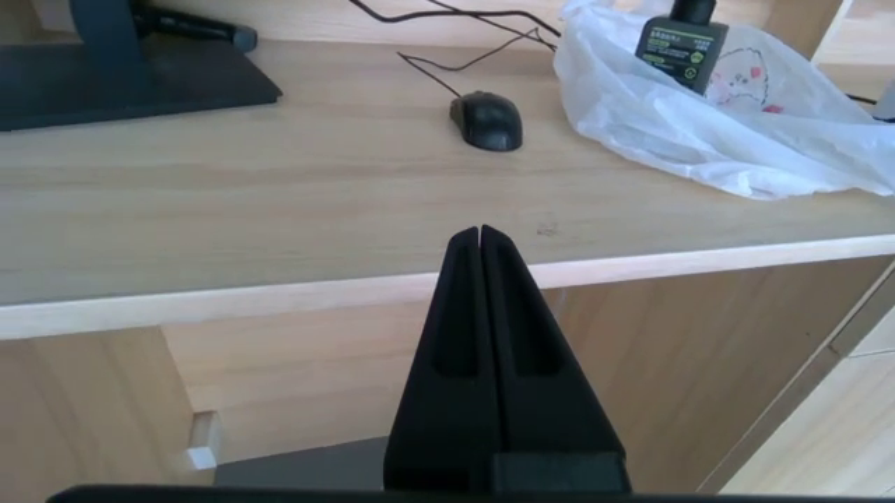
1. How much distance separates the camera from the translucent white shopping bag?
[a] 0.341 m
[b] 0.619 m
a
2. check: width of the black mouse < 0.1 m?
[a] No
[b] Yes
b
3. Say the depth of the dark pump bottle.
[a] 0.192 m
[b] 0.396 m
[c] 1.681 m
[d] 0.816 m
b
